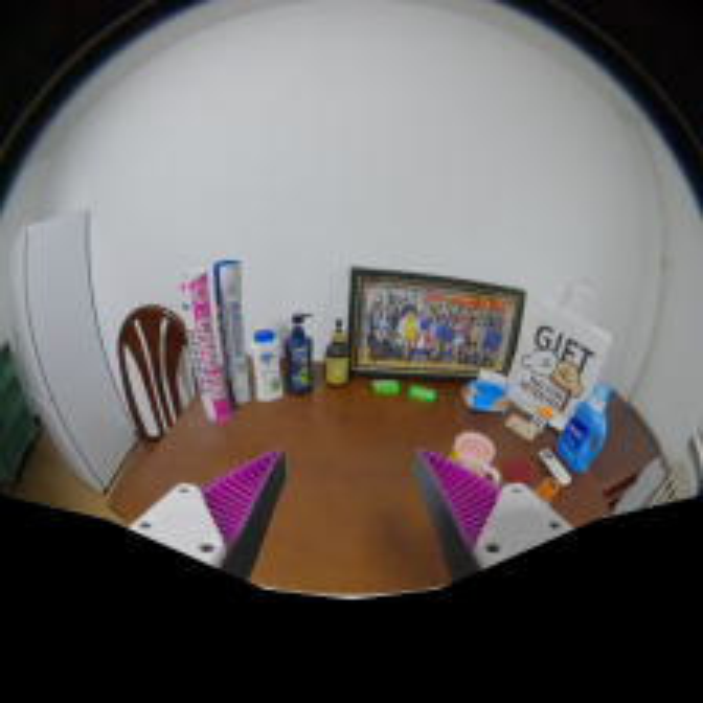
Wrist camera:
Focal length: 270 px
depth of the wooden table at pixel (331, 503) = 48.7 cm
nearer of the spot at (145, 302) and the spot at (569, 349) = the spot at (569, 349)
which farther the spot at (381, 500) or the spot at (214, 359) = the spot at (214, 359)
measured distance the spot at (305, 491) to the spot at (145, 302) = 98.9 cm
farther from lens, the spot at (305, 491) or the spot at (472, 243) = the spot at (472, 243)
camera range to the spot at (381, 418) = 74.0 cm
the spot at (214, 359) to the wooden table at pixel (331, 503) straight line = 42.0 cm
